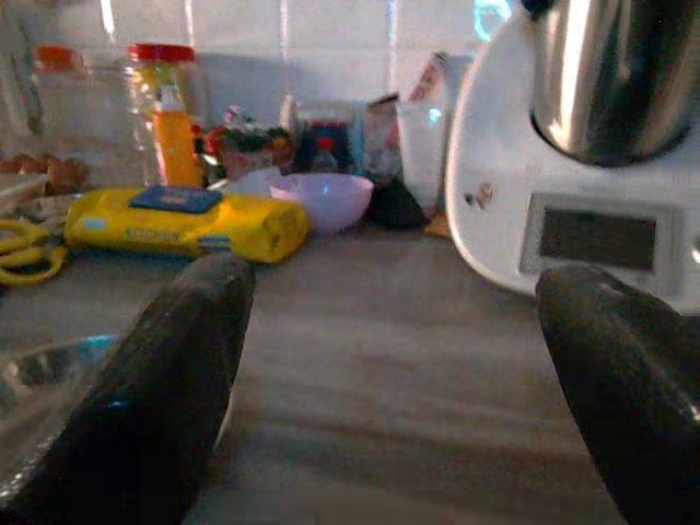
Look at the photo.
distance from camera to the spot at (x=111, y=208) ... 476 mm
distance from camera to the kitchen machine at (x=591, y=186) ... 403 mm
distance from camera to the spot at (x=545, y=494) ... 214 mm
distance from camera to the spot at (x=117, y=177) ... 780 mm
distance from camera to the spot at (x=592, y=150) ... 410 mm
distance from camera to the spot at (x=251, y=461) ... 231 mm
